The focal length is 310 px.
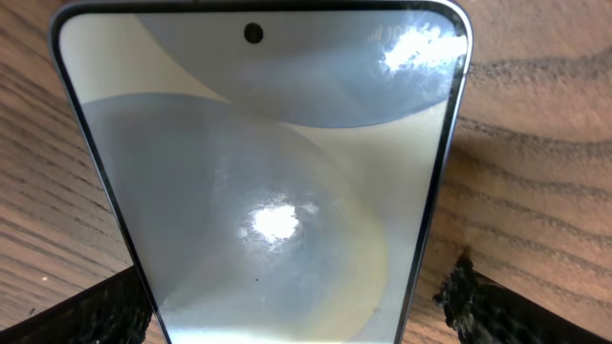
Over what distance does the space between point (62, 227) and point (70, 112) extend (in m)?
0.037

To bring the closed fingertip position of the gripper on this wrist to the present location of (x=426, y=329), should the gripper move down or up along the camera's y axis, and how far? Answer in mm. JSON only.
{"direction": "down", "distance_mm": 20}

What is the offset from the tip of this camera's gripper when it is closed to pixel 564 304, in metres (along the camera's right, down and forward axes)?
(0.083, 0.009, 0.003)

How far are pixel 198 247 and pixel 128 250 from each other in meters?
0.026

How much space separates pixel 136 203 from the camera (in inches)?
3.01

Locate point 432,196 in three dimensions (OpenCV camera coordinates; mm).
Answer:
(30, 6, 75)

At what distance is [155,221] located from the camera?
79 mm

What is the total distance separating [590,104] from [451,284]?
0.059m

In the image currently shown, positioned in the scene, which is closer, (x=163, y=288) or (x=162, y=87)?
(x=162, y=87)

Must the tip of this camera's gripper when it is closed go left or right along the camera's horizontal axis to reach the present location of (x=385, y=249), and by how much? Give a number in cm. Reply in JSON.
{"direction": "right", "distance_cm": 2.2}

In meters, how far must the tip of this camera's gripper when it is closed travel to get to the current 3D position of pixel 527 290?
0.069

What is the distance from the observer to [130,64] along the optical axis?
62mm

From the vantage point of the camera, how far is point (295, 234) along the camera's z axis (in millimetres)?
79

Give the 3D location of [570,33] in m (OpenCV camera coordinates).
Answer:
(0.050, -0.027, 0.059)

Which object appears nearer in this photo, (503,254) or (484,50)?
(484,50)

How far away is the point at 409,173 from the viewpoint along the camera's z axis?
0.072 meters

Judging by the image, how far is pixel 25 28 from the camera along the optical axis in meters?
0.062

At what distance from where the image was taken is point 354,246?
8.1 cm

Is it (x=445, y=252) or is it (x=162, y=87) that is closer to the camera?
(x=162, y=87)

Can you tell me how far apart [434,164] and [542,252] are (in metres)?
0.049

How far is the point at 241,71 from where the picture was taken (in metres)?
0.061

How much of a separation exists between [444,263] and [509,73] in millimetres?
54

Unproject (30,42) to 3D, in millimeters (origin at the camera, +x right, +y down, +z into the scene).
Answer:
(-57, -27, 63)

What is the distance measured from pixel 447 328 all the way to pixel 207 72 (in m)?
0.109

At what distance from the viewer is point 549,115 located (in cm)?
6.7
